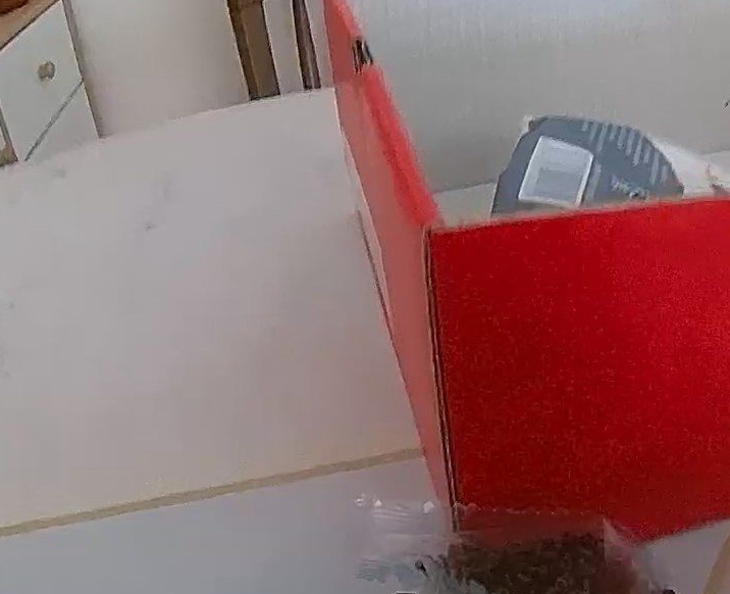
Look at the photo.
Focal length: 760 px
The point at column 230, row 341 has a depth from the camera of 28.7 cm.
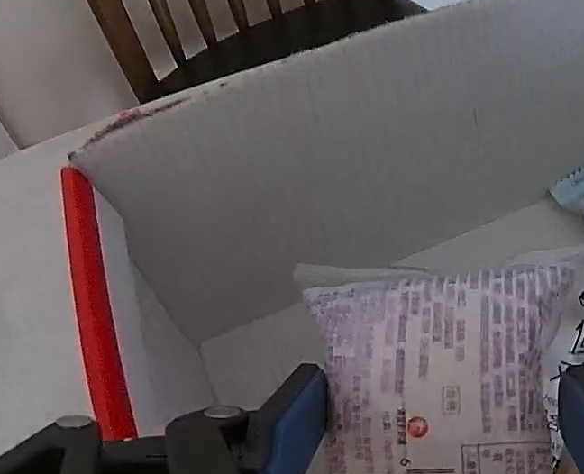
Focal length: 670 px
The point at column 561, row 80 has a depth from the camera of 22.3 cm.
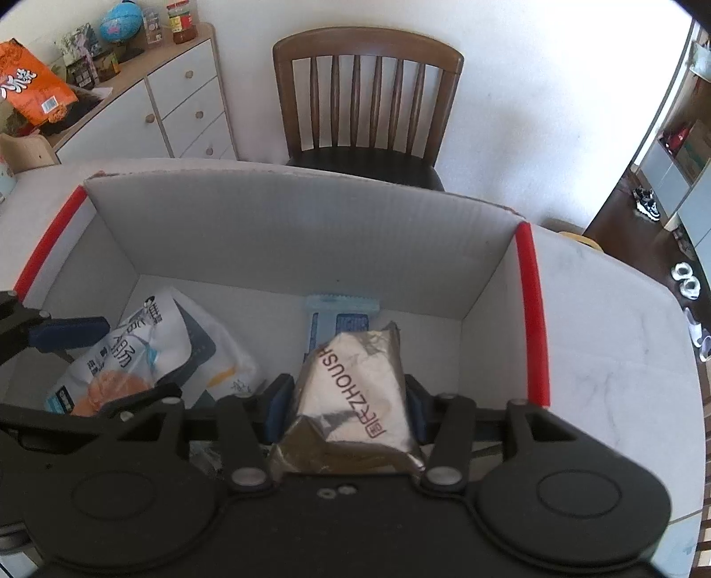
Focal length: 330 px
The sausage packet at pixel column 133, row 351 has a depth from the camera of 15.5 cm.
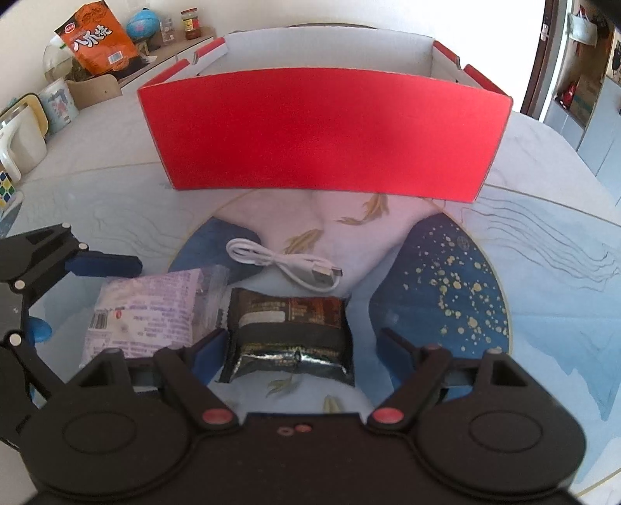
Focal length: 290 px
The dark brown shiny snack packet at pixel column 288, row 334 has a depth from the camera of 12.6 cm.
